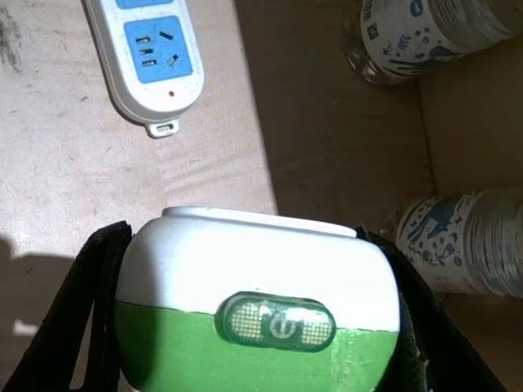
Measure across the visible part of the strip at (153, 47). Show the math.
True size ≈ 5.6 cm
Edges: (100, 61), (194, 37)
Apparent size = √((194 - 100)² + (61 - 37)²) = 97 px
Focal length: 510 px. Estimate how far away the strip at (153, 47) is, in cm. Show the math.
Depth = focal length · true size / apparent size = 510 · 5.6 / 97 = 29.4 cm
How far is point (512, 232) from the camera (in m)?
0.28
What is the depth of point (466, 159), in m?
0.37
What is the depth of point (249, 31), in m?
0.34
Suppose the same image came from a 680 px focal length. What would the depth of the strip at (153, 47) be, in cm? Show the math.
Depth = focal length · true size / apparent size = 680 · 5.6 / 97 = 39.3 cm
